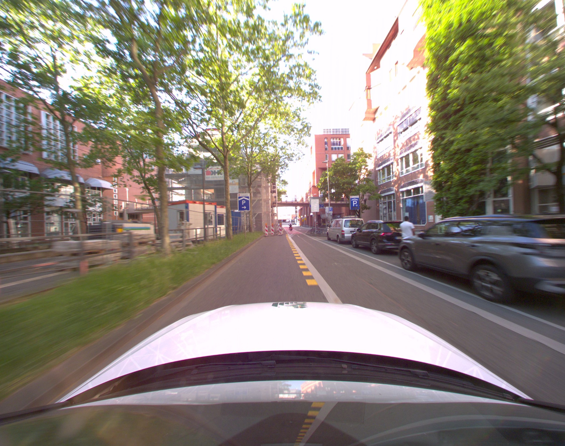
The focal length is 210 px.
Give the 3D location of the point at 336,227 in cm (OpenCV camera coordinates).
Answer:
(387, 48, 1635)

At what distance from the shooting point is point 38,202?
21.2m

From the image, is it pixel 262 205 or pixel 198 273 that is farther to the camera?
pixel 262 205

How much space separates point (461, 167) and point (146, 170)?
1620 centimetres

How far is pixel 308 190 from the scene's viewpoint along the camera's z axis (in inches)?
2530

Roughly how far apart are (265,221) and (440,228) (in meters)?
27.0

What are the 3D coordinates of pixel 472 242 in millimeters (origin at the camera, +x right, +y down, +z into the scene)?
(3928, 439, 4455)

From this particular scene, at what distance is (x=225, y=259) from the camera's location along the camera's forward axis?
330 inches

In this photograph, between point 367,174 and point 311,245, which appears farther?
point 367,174

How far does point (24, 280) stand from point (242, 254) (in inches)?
277

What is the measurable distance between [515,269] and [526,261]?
0.21 meters

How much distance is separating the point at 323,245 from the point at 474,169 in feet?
31.1

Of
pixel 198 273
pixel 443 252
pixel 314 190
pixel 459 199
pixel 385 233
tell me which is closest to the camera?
pixel 443 252

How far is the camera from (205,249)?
9.16m

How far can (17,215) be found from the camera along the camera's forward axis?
2335 cm

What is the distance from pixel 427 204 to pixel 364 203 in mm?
9899

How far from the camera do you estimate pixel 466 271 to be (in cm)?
452

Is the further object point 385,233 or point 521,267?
point 385,233

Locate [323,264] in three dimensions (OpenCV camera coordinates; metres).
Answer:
(1.37, 1.55, 7.86)

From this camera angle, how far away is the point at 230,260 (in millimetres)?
8589

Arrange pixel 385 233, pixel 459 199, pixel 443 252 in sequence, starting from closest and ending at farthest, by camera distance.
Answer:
pixel 443 252 → pixel 385 233 → pixel 459 199

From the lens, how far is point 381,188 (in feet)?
89.2

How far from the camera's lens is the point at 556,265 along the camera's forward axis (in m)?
3.36
